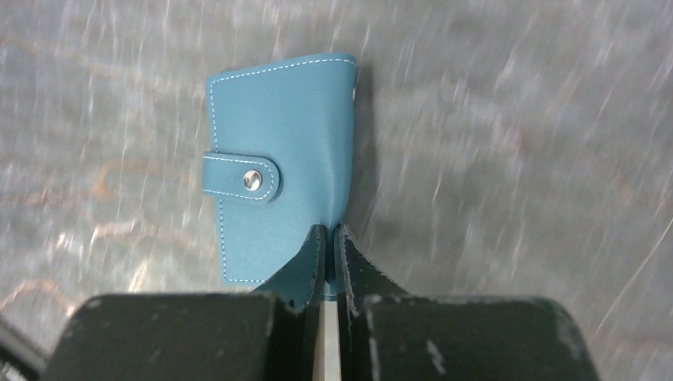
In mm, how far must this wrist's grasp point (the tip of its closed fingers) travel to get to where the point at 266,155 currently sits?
48

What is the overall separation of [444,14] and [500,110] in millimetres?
48

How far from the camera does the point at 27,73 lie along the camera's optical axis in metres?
0.217

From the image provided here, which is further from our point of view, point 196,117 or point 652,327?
point 196,117

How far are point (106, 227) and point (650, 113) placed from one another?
0.284 meters

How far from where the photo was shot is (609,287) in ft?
0.468

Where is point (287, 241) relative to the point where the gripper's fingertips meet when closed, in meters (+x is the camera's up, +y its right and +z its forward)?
(-0.006, -0.021, 0.012)

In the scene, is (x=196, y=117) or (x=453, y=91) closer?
(x=453, y=91)

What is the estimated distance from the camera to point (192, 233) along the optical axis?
19.7cm

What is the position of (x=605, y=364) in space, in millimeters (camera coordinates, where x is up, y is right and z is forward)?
(-75, 117, 147)

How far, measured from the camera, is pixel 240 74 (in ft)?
0.535

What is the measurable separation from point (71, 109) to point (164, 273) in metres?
0.118

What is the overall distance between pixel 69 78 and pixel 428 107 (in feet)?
0.705

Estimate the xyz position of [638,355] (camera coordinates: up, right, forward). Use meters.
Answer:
(-0.069, 0.127, 0.143)

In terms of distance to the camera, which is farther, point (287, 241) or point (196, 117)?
point (196, 117)

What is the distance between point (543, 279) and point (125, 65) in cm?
24.4

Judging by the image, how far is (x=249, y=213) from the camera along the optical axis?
167mm

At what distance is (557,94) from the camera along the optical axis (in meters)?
0.140

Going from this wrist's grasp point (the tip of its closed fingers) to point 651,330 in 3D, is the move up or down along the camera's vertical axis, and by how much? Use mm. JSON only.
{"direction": "down", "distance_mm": 40}

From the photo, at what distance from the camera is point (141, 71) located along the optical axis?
7.62 inches

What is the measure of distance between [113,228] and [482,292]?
21.6 centimetres

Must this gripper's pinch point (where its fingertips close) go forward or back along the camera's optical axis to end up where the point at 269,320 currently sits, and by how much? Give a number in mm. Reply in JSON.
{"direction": "back", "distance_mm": 115}

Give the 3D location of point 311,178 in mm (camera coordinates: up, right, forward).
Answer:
(6, -10, 155)

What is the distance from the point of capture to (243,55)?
175mm

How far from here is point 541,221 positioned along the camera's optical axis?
0.482 feet
